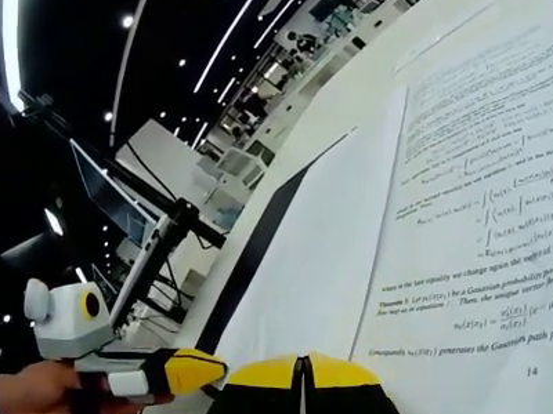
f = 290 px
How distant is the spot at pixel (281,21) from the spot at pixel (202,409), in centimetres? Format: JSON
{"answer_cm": 648.3}

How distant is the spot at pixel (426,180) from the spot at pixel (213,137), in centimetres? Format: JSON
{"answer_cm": 563.3}

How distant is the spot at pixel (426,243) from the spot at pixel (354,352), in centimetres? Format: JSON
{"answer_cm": 5.5}

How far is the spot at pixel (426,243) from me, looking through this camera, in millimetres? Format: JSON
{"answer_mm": 112}

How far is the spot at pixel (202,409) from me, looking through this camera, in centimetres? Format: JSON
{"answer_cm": 21.0}

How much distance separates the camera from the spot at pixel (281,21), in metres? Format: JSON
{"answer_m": 5.240}

